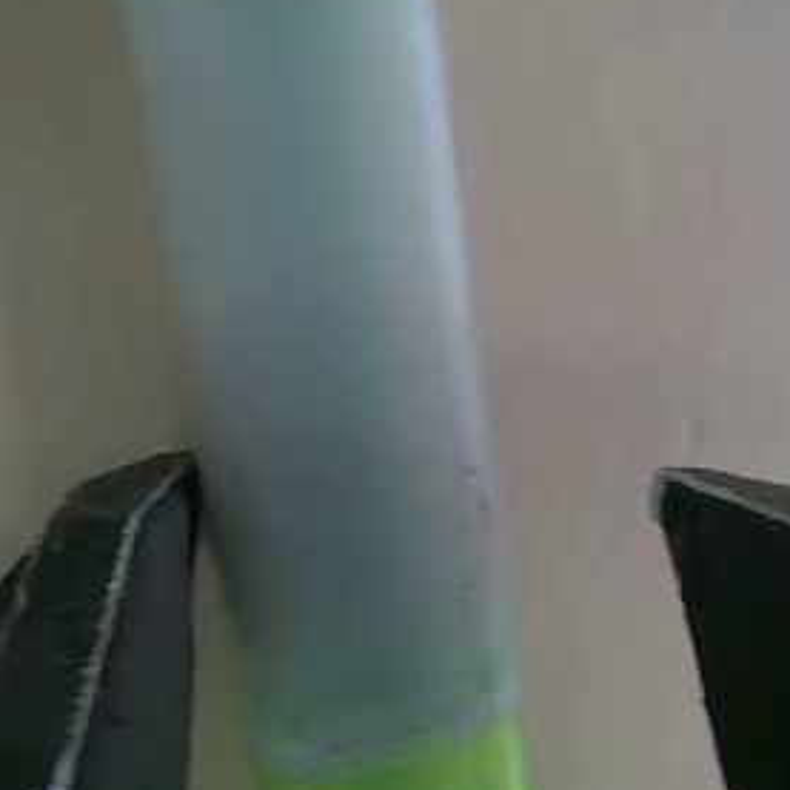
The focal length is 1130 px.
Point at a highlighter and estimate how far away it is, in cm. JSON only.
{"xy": [320, 317], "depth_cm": 9.3}
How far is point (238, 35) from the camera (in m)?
0.09
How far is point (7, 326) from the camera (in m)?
0.10
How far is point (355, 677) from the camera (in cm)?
9.8
